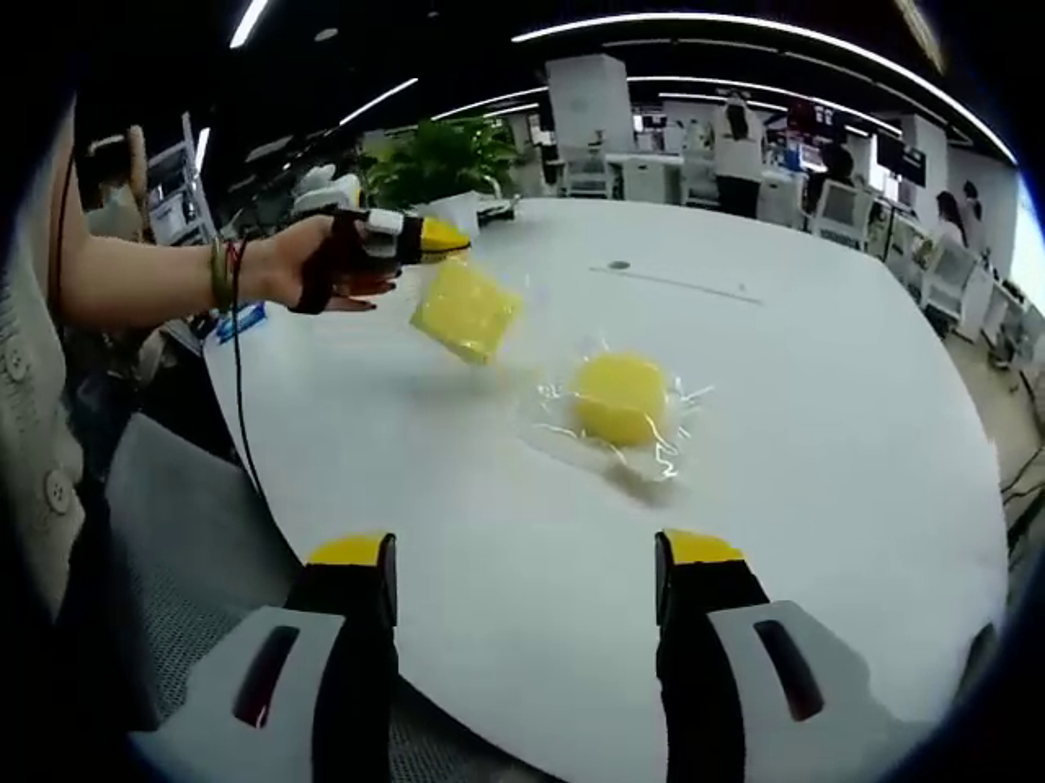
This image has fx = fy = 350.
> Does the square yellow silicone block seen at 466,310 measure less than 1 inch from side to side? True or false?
False.
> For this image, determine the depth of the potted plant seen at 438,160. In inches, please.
About 24.8 inches.
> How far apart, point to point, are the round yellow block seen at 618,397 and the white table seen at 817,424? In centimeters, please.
About 21.3 centimeters.
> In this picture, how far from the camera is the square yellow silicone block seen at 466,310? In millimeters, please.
About 315 millimeters.
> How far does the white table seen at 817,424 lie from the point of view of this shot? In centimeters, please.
About 24.5 centimeters.
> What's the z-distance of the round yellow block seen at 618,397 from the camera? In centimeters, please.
About 27.1 centimeters.
